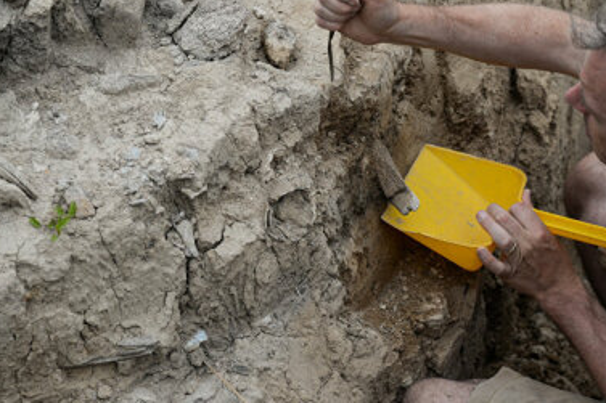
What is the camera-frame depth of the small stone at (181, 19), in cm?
222.1
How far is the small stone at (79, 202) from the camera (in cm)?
186.9
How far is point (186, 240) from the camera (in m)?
1.974
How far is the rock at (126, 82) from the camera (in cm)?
208.0
